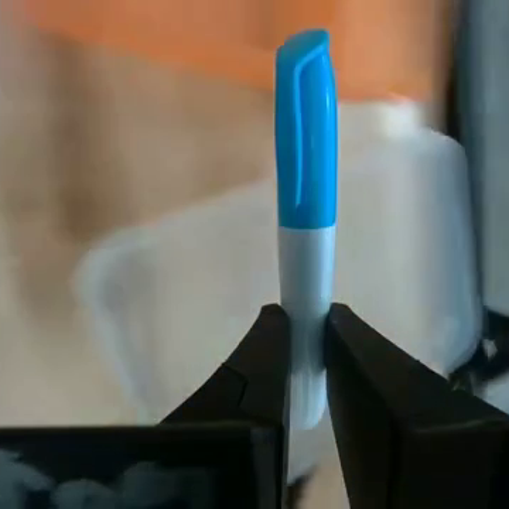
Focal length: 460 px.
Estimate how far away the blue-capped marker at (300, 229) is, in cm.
9.2
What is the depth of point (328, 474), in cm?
26.6
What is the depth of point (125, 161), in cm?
21.3
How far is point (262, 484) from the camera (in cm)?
4.9
